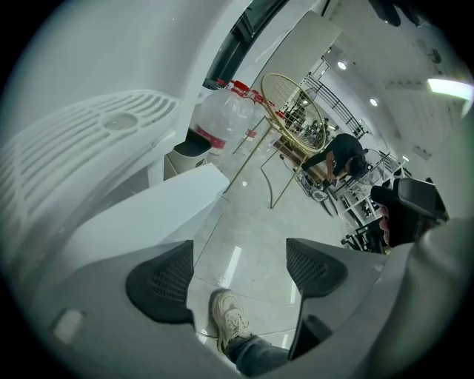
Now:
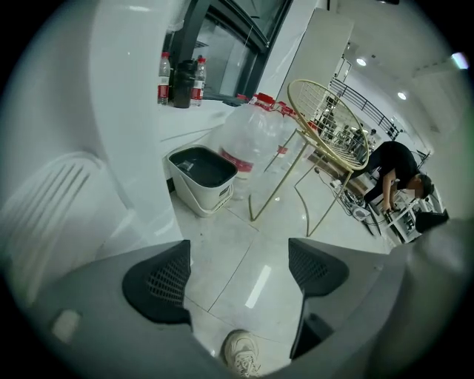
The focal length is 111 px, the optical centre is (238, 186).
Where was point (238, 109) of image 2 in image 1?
[215, 92]
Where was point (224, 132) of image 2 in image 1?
[201, 112]
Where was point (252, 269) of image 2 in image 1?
[226, 233]
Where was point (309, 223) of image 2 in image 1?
[272, 198]
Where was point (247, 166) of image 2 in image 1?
[220, 142]
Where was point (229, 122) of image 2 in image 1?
[205, 103]
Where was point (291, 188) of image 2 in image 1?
[257, 168]
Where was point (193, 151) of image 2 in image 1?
hidden
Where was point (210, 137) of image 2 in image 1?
hidden
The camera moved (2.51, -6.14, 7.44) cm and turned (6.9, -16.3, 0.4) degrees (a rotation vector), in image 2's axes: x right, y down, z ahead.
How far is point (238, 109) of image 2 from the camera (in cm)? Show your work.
Same point in image 1: (215, 92)
Lens distortion: too large to triangulate
Depth by eye ≈ 40.8 cm
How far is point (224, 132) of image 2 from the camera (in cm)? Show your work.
Same point in image 1: (201, 112)
Lens distortion: too large to triangulate
Depth by eye ≈ 45.3 cm
